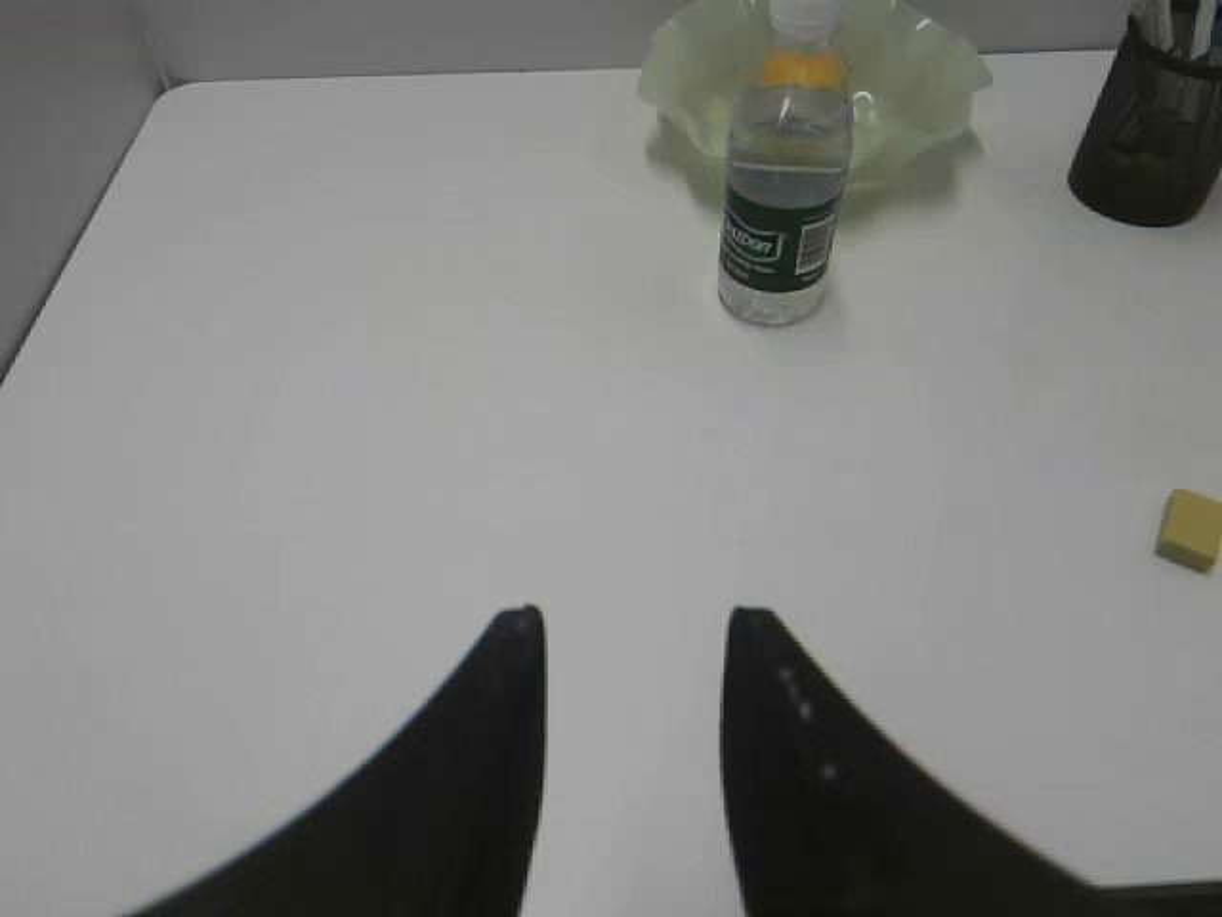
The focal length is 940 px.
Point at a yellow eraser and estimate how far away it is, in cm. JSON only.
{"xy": [1190, 539], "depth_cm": 39.9}
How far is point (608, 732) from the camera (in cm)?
35.4
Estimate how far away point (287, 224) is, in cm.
57.1
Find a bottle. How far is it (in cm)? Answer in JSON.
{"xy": [791, 134], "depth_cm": 42.6}
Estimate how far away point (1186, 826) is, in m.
0.330
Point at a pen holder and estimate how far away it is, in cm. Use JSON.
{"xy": [1148, 161], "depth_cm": 53.8}
